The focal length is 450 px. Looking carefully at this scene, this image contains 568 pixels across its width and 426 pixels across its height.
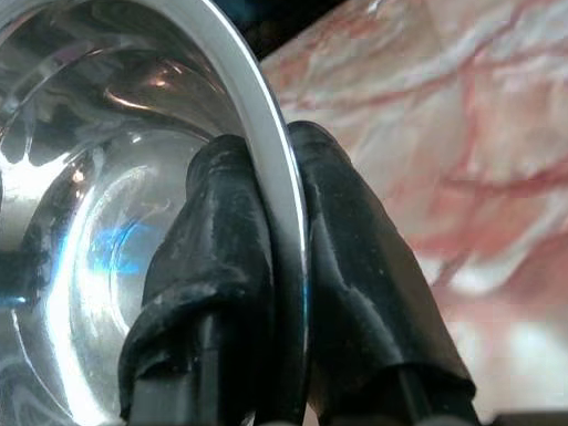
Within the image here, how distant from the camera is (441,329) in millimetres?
67

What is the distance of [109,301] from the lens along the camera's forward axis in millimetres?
139

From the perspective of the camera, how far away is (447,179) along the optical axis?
26.9cm

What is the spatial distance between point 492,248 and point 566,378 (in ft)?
0.236

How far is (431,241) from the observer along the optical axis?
9.34 inches

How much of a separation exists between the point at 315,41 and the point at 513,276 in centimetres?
68.7

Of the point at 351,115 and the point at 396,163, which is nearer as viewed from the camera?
the point at 396,163

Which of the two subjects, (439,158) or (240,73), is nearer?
(240,73)

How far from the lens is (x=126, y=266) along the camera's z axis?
0.137 m

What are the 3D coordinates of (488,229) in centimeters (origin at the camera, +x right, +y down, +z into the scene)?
(10.0, 0.8, 22.3)

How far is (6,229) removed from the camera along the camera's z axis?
0.144 metres

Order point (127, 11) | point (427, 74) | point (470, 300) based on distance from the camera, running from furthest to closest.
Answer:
point (427, 74)
point (470, 300)
point (127, 11)

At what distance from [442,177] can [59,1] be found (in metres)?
0.228

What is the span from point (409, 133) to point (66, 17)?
10.72 inches

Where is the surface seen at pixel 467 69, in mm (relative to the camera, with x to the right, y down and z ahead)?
(147, -116, 363)

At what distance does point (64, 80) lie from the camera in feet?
0.419

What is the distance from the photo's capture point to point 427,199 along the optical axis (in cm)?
26.5

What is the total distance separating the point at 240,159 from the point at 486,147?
0.788ft

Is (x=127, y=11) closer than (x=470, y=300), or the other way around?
(x=127, y=11)

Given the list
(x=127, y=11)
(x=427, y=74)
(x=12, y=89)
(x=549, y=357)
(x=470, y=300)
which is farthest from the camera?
(x=427, y=74)

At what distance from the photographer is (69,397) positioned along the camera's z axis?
0.137 metres

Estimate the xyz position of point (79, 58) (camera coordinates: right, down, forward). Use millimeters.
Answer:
(-58, -44, 122)

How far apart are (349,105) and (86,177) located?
343 millimetres
